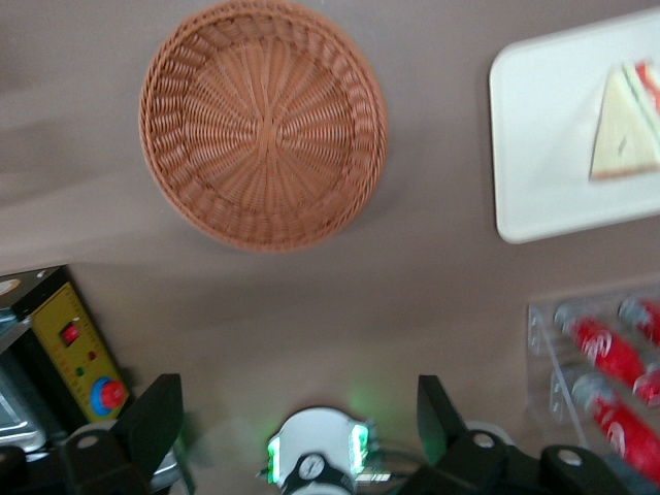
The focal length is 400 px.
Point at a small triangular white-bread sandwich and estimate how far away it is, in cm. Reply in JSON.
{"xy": [626, 149], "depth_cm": 54.9}
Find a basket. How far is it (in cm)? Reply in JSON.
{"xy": [264, 121], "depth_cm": 50.6}
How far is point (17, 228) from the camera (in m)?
0.571
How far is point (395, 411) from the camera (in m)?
0.747
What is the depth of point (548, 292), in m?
0.646
